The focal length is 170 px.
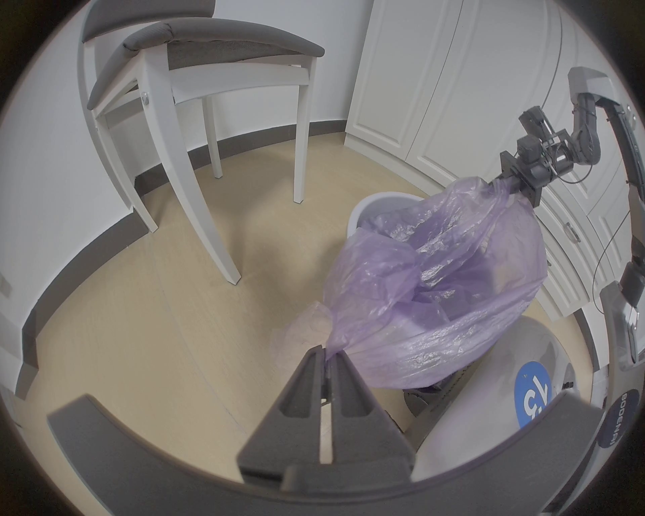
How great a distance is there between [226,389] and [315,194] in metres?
0.62

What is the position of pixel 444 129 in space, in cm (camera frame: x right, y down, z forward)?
(50.7, -53.7, 51.9)

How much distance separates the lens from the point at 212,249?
264 mm

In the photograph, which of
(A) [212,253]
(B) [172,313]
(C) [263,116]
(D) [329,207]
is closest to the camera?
(A) [212,253]

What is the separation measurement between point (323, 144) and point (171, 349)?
111.3 cm

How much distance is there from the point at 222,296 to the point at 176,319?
0.401 feet

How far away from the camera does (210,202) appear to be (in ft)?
1.69

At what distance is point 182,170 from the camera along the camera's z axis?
0.501 ft

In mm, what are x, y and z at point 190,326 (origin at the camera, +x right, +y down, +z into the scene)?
(-281, 143, 302)

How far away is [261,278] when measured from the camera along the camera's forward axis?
39.4 cm

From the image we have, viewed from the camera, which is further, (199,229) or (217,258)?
(217,258)

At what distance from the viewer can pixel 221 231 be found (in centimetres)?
45.4

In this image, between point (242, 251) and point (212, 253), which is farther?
point (242, 251)

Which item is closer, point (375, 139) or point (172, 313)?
point (172, 313)

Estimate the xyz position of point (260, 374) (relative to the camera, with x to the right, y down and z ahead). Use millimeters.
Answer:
(-116, 217, 281)

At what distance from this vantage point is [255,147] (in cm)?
77.2

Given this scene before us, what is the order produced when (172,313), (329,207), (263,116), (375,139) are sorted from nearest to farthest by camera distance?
(172,313)
(329,207)
(263,116)
(375,139)

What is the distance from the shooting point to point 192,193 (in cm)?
18.0

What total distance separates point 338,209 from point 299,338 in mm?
419

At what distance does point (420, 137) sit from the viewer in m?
0.61

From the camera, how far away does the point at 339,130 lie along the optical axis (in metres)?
1.08

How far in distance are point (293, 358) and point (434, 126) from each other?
95.1 cm

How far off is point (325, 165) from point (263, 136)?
377mm
